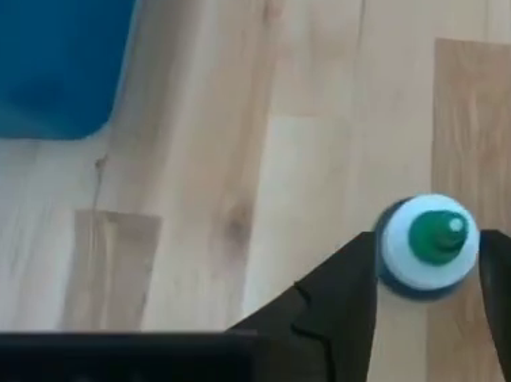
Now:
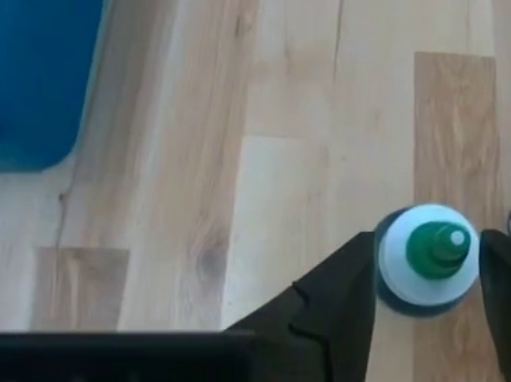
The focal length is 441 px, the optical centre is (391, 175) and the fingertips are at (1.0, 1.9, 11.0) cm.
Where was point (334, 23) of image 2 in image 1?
[357, 9]
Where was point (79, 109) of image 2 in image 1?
[115, 81]
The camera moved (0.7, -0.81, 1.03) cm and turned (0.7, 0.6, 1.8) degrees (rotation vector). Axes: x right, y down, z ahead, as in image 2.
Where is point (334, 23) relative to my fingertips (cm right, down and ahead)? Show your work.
In image 1: (357, 9)
Lens distortion: small, but there's too little parallax to triangulate reliably
Estimated depth ≈ 24.6 cm
Right of the camera = (x − centre x) × depth ÷ focal length = (334 − 391) × 24.6 ÷ 441 = -3.2 cm
Down from the camera = (y − centre y) × depth ÷ focal length = (23 − 175) × 24.6 ÷ 441 = -8.5 cm
Offset = (right, down, depth) − fingertips = (-3.2, -8.5, 24.6) − (1.0, 1.9, 11.0) = (-4.2, -10.4, 13.6) cm
Between the fingers? no
